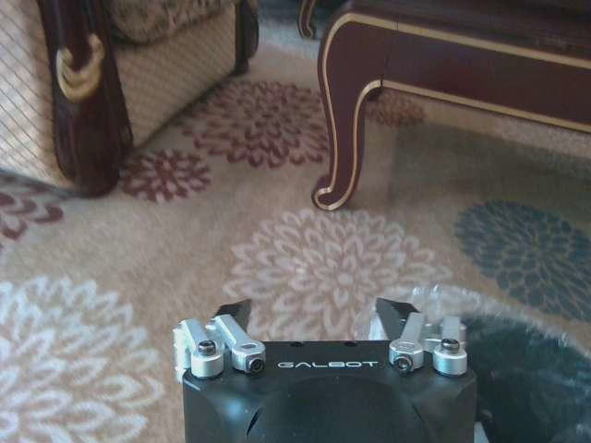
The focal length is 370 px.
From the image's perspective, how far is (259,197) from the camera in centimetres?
87.1

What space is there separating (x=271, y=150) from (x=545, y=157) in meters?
0.907

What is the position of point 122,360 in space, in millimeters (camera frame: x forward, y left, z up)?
(545, 263, -202)

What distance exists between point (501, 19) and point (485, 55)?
0.051 metres

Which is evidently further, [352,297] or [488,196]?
[488,196]

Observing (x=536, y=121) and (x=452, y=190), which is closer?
(x=536, y=121)

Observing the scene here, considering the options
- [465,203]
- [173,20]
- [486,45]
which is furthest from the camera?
[465,203]

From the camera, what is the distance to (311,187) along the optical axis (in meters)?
0.920

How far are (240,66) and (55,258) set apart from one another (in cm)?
98.6

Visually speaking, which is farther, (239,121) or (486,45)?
(239,121)

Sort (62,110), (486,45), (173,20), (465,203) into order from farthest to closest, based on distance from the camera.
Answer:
(465,203) → (173,20) → (62,110) → (486,45)

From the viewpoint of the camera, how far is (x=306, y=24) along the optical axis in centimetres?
179.4

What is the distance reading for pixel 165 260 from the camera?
696mm

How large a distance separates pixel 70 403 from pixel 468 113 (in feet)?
4.866

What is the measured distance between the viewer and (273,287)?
2.225 ft

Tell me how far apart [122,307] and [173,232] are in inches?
7.63

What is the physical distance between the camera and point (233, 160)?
97.1 cm

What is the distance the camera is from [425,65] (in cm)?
60.6

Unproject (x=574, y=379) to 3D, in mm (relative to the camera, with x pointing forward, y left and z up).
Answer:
(341, -262, -145)

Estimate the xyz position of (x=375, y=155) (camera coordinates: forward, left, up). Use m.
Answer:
(1.072, -0.231, 0.208)

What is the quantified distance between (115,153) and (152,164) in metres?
0.125

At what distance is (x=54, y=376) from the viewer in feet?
1.699

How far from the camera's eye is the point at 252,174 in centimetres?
93.1
